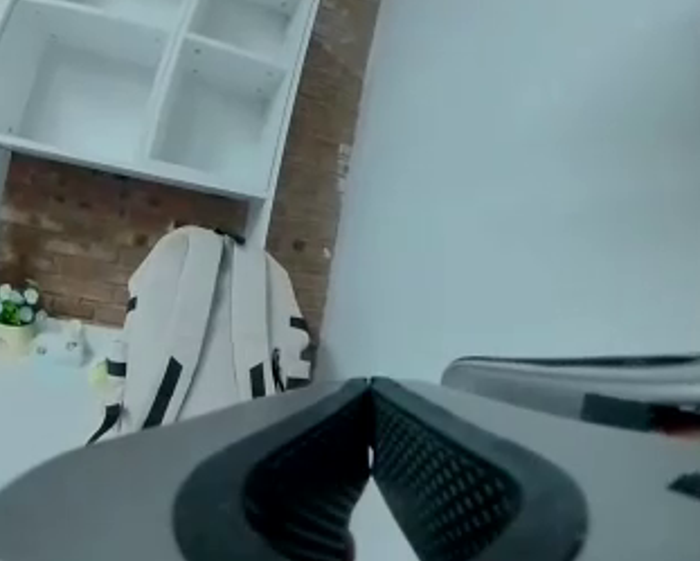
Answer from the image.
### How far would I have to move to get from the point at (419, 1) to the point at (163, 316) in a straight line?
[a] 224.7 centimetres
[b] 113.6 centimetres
b

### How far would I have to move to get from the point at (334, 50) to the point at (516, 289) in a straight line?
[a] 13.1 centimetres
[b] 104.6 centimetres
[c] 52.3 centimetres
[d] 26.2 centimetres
b

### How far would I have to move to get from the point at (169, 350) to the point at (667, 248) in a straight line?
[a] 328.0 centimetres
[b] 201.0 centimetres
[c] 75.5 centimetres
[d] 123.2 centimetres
c

